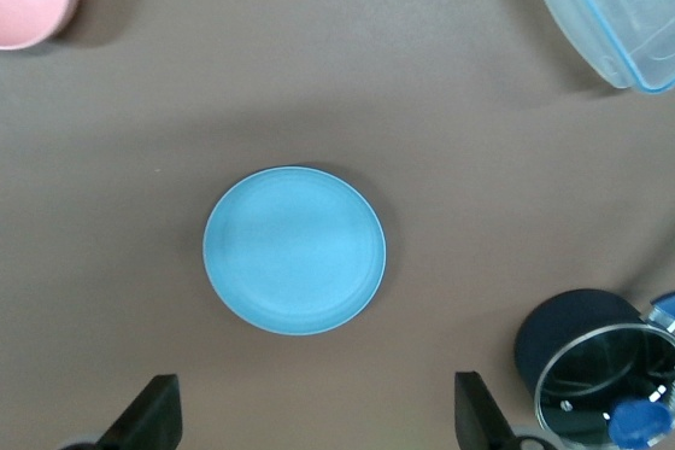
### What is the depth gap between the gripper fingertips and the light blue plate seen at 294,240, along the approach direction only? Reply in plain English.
Along the gripper's pointing direction, the light blue plate seen at 294,240 lies ahead of the fingertips by 36.9 cm.

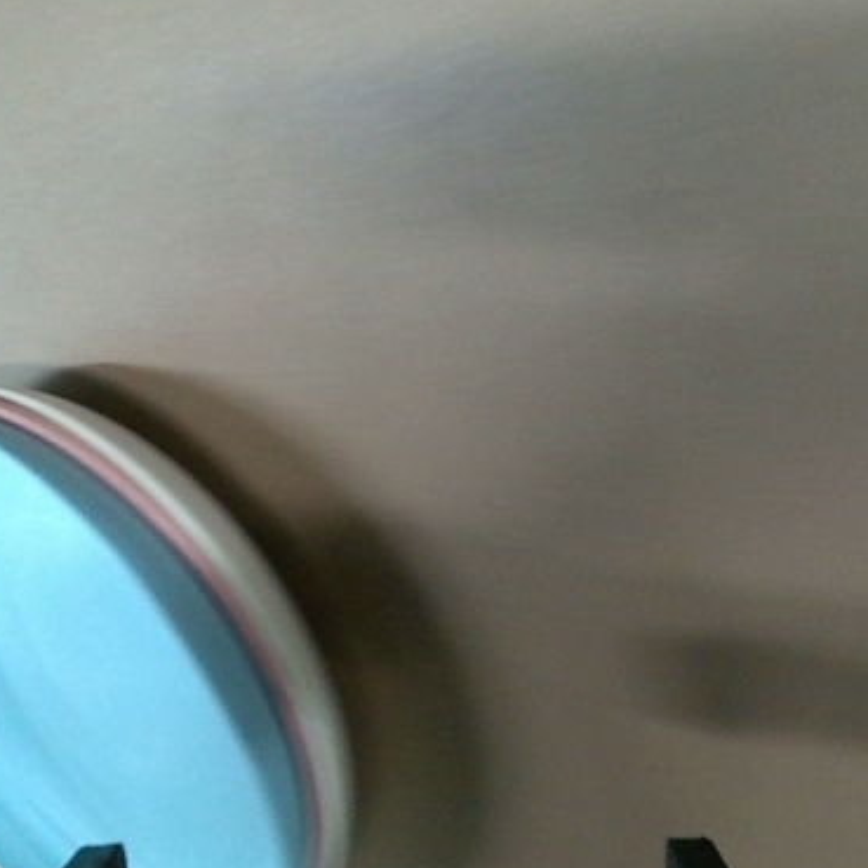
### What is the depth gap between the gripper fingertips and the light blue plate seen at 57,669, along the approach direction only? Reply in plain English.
Along the gripper's pointing direction, the light blue plate seen at 57,669 lies ahead of the fingertips by 13.9 cm.

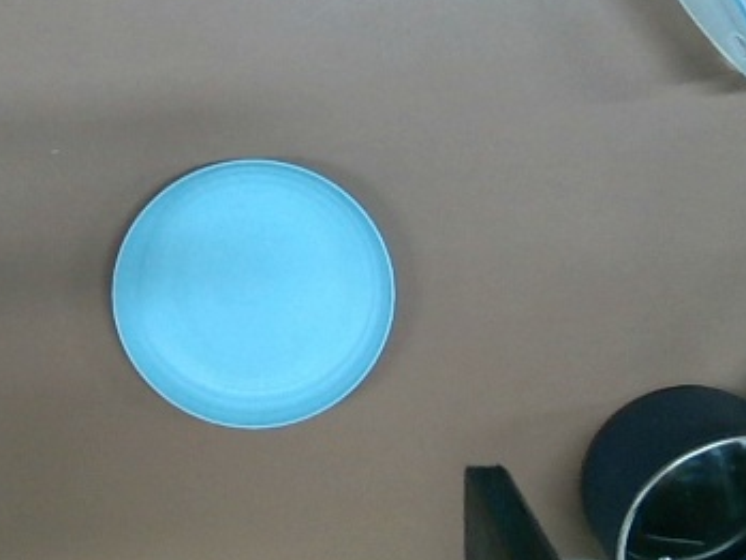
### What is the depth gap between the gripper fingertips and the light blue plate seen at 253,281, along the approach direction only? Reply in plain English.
Along the gripper's pointing direction, the light blue plate seen at 253,281 lies ahead of the fingertips by 43.9 cm.

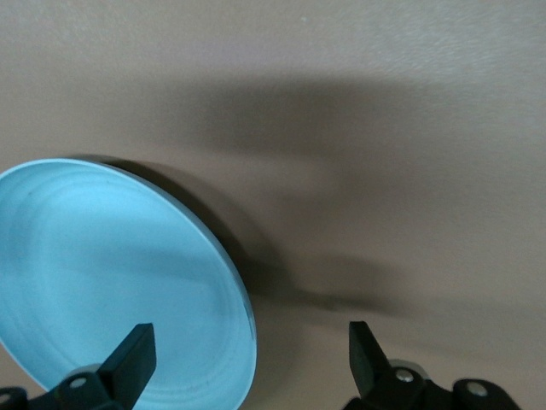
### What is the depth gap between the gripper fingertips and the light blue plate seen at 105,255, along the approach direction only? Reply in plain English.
Along the gripper's pointing direction, the light blue plate seen at 105,255 lies ahead of the fingertips by 5.9 cm.

